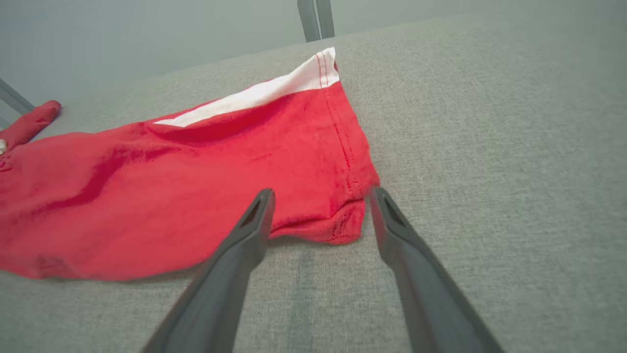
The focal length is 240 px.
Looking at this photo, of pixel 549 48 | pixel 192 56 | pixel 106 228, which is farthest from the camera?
pixel 192 56

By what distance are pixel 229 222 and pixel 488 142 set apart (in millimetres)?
177

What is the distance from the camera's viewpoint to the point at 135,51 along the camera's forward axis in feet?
2.113

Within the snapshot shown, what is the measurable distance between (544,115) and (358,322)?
0.189 meters

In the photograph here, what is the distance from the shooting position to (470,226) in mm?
133

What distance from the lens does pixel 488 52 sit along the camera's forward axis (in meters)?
0.226

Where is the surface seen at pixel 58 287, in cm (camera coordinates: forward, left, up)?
(16.6, 18.7, -8.2)

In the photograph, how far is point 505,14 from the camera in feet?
0.895

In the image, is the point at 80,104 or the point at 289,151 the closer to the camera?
the point at 289,151

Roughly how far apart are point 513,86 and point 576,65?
66 millimetres

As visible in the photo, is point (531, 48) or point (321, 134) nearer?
point (321, 134)

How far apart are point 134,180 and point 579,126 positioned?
1.028ft

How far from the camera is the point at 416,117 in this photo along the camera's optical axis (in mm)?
188

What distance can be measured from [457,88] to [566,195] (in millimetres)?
111

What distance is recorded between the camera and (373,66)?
0.811 ft

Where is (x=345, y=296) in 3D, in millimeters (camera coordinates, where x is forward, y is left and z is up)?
(126, -16, -64)

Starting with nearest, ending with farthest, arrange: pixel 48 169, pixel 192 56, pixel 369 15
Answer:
pixel 48 169, pixel 369 15, pixel 192 56

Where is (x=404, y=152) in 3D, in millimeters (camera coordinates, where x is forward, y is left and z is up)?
(170, -64, 16)

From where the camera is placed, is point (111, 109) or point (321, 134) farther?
point (111, 109)

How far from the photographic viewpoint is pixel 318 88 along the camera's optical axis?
210 millimetres

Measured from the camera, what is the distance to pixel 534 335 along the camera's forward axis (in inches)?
4.04

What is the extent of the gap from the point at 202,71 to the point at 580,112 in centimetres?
40.6

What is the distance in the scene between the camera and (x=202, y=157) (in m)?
0.191
